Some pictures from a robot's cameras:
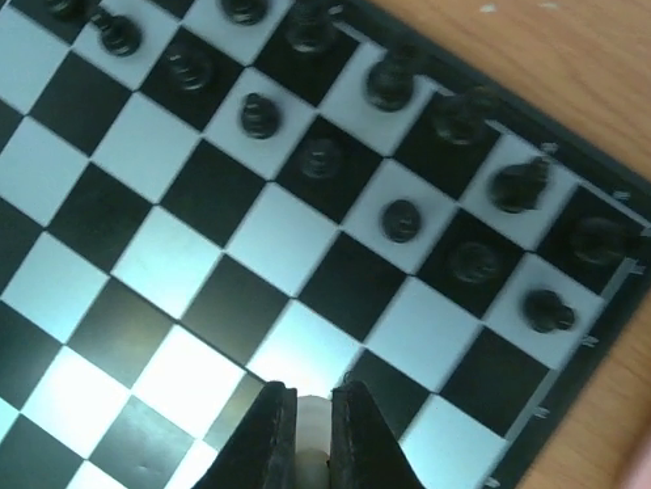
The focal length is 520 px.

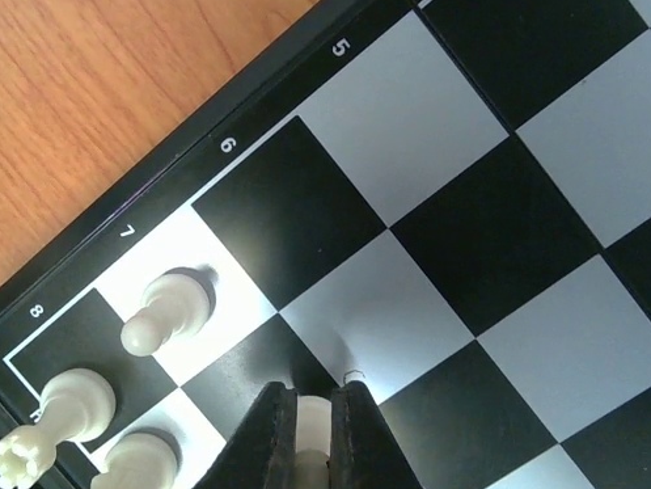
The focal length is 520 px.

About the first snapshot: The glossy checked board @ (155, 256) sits 0.193 metres from the camera.
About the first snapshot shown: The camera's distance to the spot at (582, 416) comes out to 0.207 metres.
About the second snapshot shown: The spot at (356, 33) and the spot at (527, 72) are 0.036 metres apart.
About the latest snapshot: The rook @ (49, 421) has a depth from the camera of 0.111 metres.
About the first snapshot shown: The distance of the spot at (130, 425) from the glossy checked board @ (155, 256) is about 0.065 metres.
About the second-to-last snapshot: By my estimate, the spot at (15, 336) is 0.195 metres from the camera.
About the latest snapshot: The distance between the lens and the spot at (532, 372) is 0.116 metres.
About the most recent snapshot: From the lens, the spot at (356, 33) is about 0.105 metres away.
